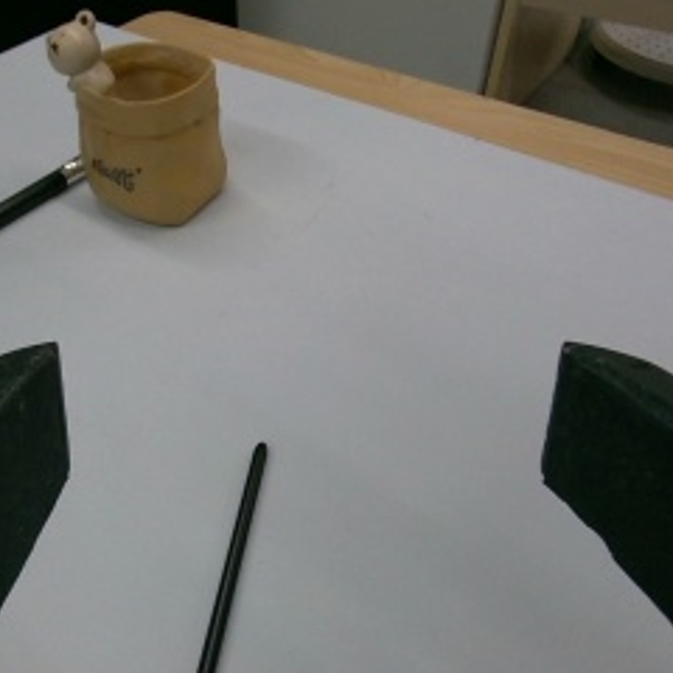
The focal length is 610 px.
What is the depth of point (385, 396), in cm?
26.3
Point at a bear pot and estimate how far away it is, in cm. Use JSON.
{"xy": [152, 133], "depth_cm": 30.8}
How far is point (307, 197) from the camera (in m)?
0.366
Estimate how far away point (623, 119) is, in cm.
152.8
